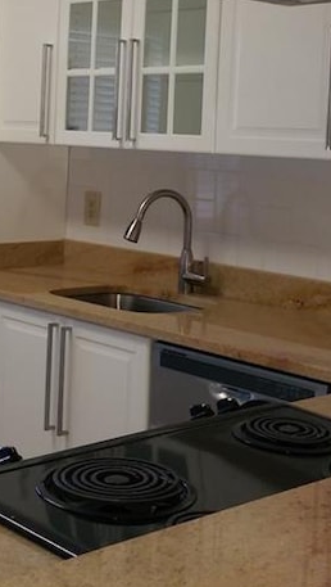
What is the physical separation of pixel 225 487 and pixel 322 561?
0.43 m

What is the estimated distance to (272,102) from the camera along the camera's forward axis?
113 inches

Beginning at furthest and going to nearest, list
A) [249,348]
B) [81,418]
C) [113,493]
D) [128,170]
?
1. [128,170]
2. [81,418]
3. [249,348]
4. [113,493]

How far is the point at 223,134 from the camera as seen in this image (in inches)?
119

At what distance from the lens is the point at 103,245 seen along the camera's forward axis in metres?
3.89

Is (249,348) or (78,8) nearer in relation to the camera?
(249,348)

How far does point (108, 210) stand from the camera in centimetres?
388

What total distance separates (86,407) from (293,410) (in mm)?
1195

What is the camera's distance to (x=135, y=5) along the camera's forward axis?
3.29 metres

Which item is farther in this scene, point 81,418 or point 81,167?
point 81,167

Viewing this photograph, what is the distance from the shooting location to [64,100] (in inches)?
139

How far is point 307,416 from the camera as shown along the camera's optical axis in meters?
2.00

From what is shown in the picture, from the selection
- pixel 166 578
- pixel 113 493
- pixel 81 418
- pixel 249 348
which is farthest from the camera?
pixel 81 418

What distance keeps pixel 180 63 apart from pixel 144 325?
84 centimetres

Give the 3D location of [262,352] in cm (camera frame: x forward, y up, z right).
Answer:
(259, -14, 23)

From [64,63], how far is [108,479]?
2208 millimetres

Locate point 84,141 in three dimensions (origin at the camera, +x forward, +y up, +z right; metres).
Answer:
(3.48, 0.50, -0.27)

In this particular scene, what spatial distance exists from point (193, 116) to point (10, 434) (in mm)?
1171

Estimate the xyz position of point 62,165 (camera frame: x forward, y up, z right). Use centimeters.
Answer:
(403, 49, -39)

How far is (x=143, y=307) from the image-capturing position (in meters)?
3.56

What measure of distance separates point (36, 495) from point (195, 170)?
2.14m

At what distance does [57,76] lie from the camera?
11.6 feet

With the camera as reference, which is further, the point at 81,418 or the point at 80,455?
the point at 81,418
